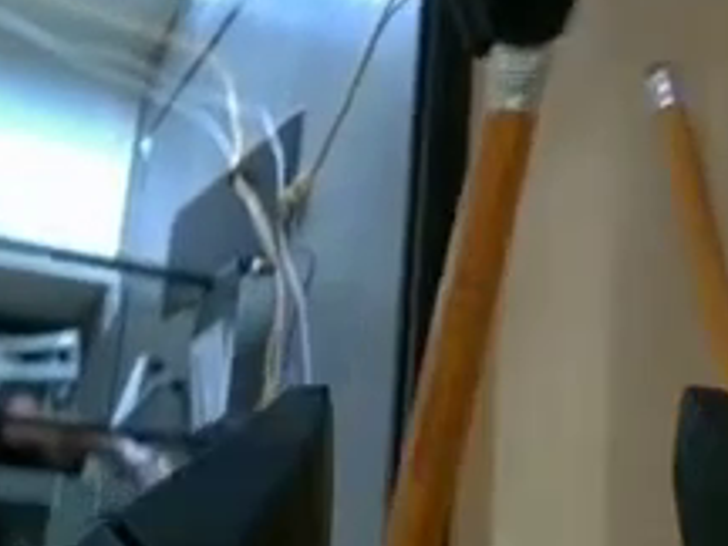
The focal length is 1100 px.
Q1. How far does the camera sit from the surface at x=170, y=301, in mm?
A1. About 4023mm from the camera.

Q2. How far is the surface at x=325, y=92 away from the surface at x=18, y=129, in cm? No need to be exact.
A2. Approximately 176cm.

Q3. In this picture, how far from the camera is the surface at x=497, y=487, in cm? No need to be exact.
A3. It's 41cm away.

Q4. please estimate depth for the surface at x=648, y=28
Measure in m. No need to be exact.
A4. Its depth is about 0.38m.

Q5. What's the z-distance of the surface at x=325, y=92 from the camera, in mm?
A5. Maybe 3516mm.

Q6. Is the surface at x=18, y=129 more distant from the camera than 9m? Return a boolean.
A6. false

